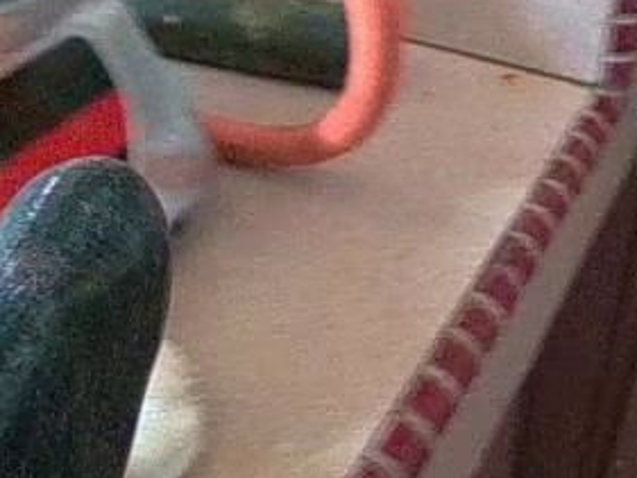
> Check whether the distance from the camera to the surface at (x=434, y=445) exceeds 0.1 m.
yes
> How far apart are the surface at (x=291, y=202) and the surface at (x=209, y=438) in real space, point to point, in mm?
118
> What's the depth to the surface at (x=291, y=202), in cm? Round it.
38
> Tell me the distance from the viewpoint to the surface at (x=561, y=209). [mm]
382
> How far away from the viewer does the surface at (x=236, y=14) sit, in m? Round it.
0.44
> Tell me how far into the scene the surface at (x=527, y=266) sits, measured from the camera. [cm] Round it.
35
